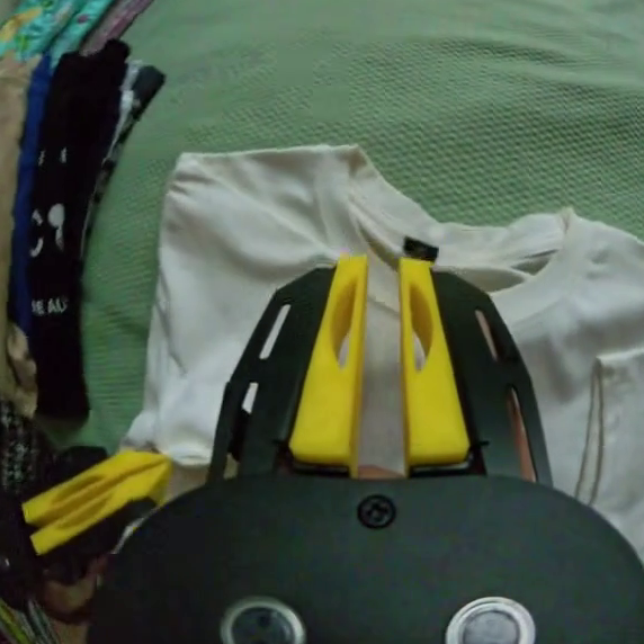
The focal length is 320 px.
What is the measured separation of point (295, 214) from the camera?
24.6cm

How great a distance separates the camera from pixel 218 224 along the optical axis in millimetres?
263

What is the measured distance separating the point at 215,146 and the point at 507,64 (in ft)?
1.004

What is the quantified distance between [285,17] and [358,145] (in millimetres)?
255

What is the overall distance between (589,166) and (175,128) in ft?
1.391

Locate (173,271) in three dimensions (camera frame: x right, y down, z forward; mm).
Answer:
(-134, -41, 271)

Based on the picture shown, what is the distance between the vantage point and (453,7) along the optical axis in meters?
0.226

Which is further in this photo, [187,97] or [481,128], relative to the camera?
[187,97]

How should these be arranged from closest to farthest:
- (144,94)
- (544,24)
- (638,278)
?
(638,278) → (544,24) → (144,94)

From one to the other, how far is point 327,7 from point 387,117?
8.74 inches

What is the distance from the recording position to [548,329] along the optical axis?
0.173 m

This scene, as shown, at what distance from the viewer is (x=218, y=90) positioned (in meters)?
0.288

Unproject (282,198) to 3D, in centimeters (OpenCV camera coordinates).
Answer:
(-3.6, -10.0, 24.9)

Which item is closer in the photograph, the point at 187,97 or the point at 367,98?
the point at 367,98

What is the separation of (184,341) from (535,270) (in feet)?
0.938

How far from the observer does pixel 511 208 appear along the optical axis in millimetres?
202

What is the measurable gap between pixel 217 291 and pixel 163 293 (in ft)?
0.192

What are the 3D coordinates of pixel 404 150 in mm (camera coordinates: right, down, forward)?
(64, -140, 227)

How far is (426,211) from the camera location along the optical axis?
21.9cm

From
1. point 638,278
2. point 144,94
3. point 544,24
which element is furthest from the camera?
point 144,94

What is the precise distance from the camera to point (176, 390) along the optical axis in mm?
262

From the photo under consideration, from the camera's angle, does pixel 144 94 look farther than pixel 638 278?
Yes

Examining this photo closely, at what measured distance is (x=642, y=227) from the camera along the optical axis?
16.4cm
